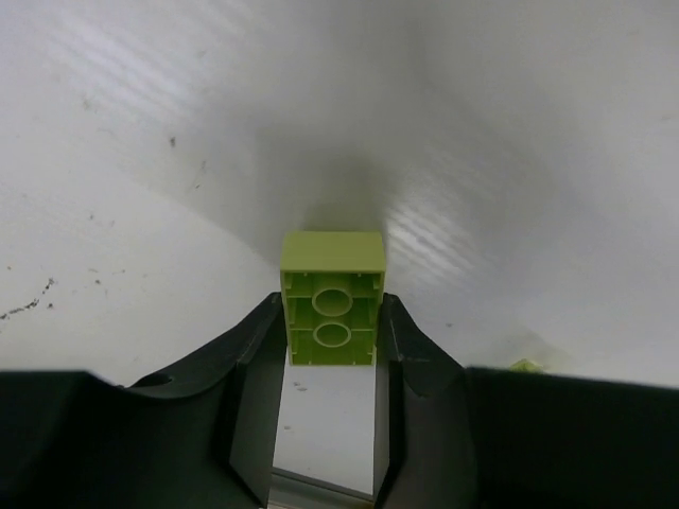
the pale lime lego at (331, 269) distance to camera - 127 mm
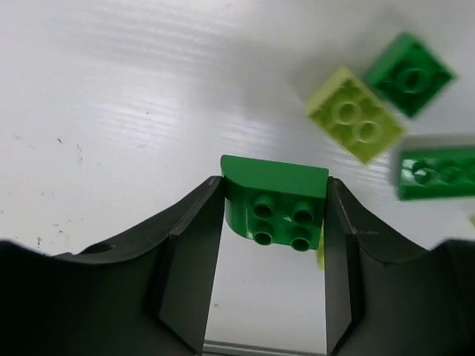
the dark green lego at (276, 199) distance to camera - 138 mm
